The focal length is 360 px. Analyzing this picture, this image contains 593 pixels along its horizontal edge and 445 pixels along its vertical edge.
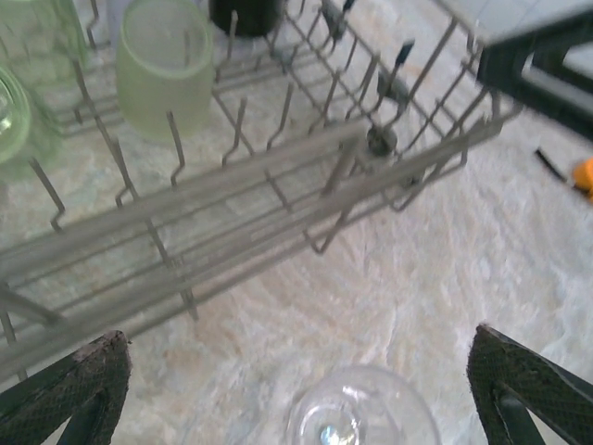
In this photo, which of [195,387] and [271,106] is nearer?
[195,387]

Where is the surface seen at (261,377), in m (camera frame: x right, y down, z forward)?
(-0.026, 0.119, 0.280)

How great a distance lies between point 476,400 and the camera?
93 mm

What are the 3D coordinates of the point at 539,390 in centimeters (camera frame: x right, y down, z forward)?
(4.7, 3.2, 6.9)

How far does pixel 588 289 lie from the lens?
0.370 metres

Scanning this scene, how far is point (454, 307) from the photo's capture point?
335 millimetres

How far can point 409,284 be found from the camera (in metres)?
0.338

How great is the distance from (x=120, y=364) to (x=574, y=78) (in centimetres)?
24.1

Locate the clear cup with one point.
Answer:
(361, 413)

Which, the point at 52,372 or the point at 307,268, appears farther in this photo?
the point at 307,268

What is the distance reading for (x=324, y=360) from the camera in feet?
0.965

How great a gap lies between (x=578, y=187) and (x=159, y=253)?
0.479 metres

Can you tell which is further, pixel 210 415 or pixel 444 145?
pixel 210 415

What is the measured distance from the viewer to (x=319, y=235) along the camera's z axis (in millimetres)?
344

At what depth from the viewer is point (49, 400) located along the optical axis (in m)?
0.066

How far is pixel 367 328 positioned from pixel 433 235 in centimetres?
12.3

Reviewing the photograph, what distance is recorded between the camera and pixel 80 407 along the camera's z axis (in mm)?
76

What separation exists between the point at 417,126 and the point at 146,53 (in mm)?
318
